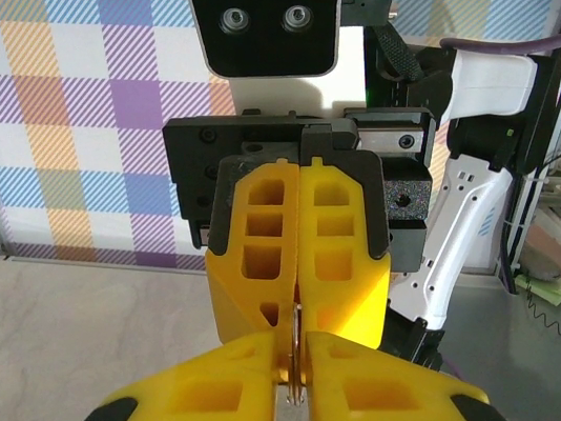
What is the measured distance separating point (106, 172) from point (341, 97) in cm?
73.6

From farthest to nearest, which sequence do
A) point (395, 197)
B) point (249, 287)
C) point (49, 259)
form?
point (49, 259)
point (395, 197)
point (249, 287)

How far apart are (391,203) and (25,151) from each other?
2.729 ft

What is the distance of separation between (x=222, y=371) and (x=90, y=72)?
0.76m

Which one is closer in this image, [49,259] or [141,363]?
[141,363]

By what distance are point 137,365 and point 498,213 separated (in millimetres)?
661

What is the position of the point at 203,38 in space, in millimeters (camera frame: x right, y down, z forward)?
(-23, -51, 121)

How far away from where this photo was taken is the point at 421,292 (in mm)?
455

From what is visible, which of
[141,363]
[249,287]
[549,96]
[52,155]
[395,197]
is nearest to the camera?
[249,287]

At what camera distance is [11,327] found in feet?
2.13

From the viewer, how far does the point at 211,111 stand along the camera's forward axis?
72.5 centimetres

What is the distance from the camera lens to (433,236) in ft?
1.51

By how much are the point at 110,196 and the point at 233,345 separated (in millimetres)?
810

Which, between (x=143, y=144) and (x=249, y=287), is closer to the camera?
(x=249, y=287)

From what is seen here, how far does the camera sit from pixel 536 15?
604 millimetres

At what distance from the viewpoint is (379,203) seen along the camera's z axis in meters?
0.12

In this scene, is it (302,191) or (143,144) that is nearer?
(302,191)

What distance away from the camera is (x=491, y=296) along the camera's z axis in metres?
0.74

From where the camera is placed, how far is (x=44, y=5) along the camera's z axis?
665 millimetres

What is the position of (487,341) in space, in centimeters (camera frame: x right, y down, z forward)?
(32.6, 20.5, 64.3)

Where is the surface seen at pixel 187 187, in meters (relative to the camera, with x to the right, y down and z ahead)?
(-0.036, -0.009, 0.160)

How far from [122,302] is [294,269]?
67.9 cm

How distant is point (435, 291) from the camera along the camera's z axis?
0.45 metres
